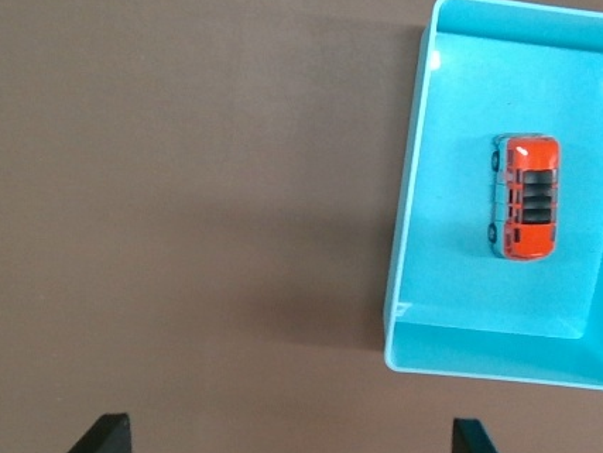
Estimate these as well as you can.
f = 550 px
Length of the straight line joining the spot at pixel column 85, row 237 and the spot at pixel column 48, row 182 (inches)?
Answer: Around 2.6 in.
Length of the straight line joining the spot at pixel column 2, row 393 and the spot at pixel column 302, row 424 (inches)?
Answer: Around 13.0 in.
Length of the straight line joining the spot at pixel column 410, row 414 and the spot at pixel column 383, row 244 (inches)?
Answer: Around 7.7 in.
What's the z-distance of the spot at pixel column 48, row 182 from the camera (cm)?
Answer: Around 56.3 cm.
